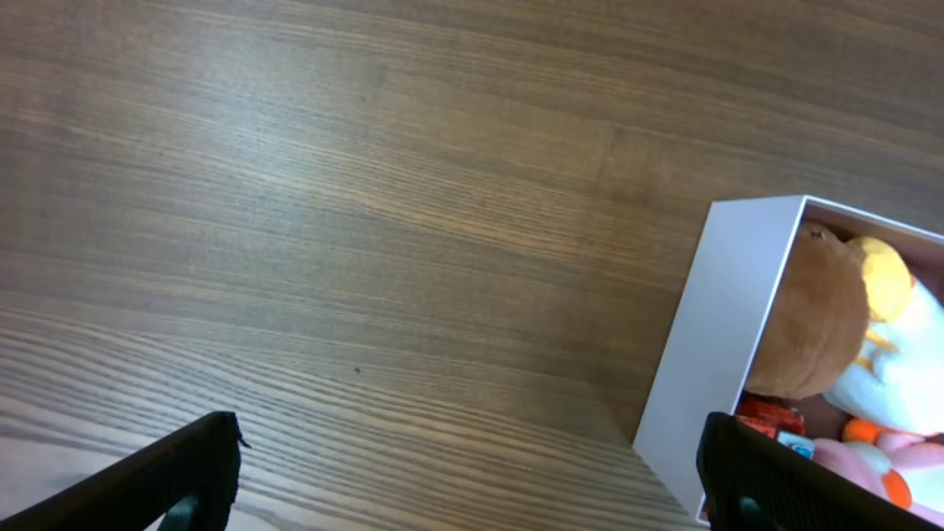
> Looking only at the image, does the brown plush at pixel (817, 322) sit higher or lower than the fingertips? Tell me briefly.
The brown plush at pixel (817, 322) is higher in the image.
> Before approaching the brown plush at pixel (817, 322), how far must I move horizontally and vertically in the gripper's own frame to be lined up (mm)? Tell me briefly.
Move 193 mm right and 72 mm down.
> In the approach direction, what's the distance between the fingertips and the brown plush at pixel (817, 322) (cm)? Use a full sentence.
The brown plush at pixel (817, 322) lies ahead of the gripper tips, along the gripper axis, by 15.4 cm.
